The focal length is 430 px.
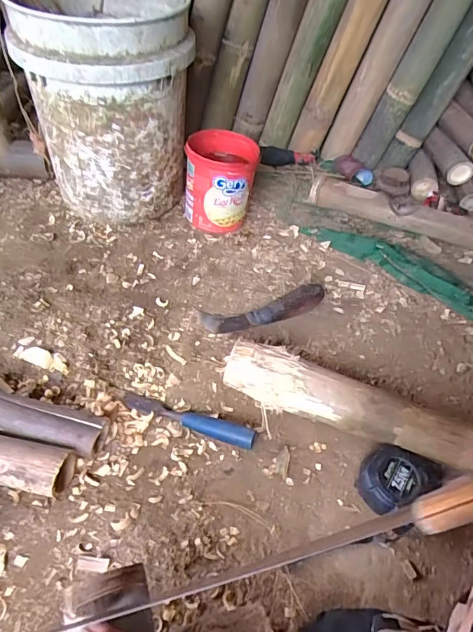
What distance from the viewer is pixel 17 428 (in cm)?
52.5

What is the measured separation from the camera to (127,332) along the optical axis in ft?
2.31

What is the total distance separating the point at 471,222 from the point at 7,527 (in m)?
0.95

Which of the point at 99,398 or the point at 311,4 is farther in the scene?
the point at 311,4

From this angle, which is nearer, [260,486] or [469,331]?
[260,486]

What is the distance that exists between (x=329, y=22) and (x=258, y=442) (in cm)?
83.3

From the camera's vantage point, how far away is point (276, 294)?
782mm

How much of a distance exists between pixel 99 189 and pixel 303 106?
20.52 inches

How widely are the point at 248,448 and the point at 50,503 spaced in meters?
0.24

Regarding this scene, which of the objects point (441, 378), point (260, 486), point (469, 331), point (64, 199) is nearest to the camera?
point (260, 486)

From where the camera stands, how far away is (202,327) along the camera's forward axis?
28.15 inches

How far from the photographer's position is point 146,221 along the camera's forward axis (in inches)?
35.17

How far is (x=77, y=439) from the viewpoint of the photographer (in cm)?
52.3

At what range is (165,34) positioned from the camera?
656 millimetres

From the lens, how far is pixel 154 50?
25.64 inches

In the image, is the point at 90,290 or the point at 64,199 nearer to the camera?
the point at 90,290

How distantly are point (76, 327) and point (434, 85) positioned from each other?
93.8 cm

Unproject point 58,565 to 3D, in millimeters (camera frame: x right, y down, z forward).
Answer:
(-190, 265, 468)

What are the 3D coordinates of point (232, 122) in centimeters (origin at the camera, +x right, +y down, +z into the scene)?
(-0.9, -47.7, 106.0)

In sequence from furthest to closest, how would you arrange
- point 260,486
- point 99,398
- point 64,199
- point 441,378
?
point 64,199 → point 441,378 → point 99,398 → point 260,486

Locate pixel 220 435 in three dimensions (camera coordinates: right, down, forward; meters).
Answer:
(-0.021, 0.155, 0.568)

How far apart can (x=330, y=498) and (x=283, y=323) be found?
0.28m

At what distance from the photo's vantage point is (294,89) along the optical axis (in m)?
0.97
